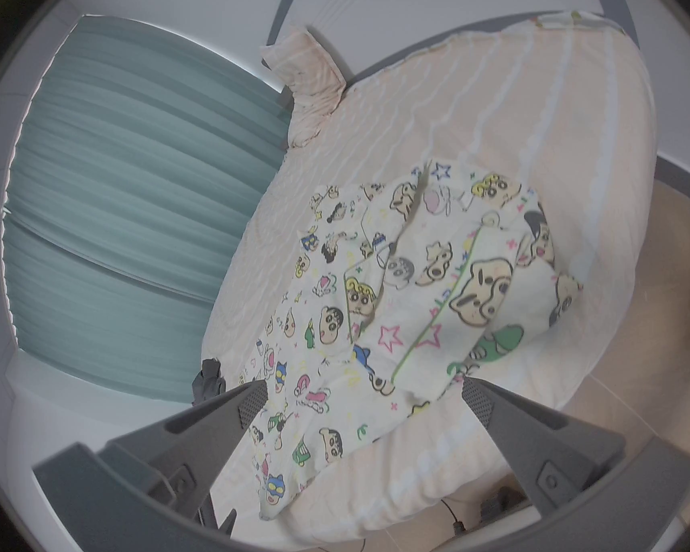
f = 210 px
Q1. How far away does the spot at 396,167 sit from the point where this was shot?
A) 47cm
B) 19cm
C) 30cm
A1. C)

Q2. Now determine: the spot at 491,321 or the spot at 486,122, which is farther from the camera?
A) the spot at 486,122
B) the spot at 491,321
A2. A)

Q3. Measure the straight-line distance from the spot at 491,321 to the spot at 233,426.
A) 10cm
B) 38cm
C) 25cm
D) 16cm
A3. D)

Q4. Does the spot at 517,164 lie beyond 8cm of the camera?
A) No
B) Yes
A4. B)

